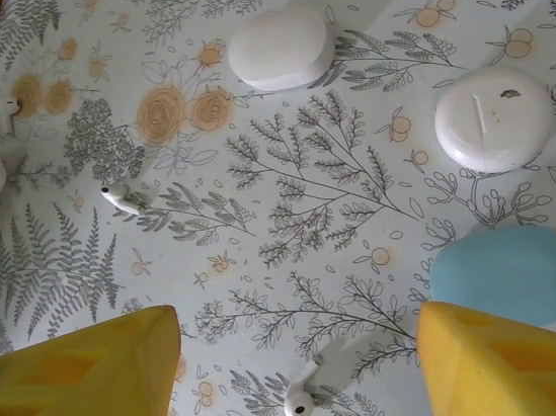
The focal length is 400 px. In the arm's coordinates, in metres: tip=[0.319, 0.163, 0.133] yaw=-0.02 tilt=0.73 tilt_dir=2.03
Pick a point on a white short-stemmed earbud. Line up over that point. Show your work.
White short-stemmed earbud: at (115, 192)
Where the gripper would land: (385, 282)
Offset right in the image ≈ -0.171 m
Offset up in the image ≈ 0.057 m
Image right, in the arm's axes = (cos(yaw), sin(yaw)) = (cos(-0.02), sin(-0.02)) = (1.000, -0.020)
Image up, in the arm's axes = (-sin(yaw), cos(yaw)) = (0.020, 1.000)
Move = offset right × image right + offset up × image up = -0.171 × (1.000, -0.020) + 0.057 × (0.020, 1.000) = (-0.170, 0.060) m
New position = tip + move = (0.319, 0.163) + (-0.170, 0.060) = (0.149, 0.223) m
Distance to move = √((-0.170)² + 0.060²) = 0.180 m
Lined up before moving (within 0.02 m)? 0.180 ≥ 0.02, so no
